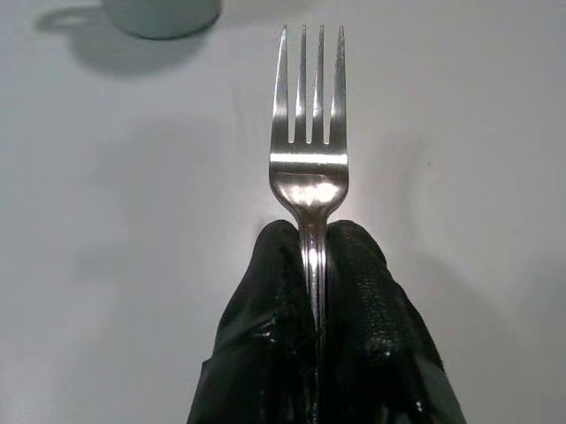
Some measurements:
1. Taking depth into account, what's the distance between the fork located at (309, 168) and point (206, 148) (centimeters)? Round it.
They're about 9 cm apart.
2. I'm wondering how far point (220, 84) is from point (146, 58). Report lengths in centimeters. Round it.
Close to 5 cm.
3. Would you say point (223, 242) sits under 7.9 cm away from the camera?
nope
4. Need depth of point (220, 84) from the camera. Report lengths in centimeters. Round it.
Approximately 21 cm.
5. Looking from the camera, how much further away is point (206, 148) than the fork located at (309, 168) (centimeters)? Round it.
Around 8 cm deeper.
